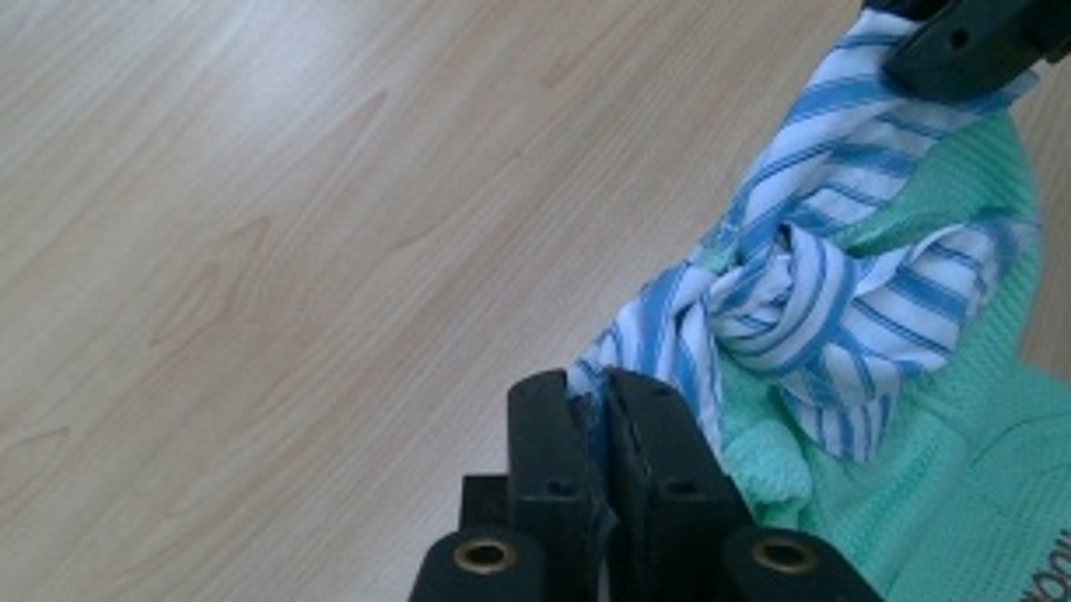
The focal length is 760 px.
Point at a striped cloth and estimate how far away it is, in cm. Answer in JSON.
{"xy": [834, 323], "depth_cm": 11.6}
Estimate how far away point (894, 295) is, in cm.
12.1
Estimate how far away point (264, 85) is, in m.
0.303
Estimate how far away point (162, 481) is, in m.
0.237
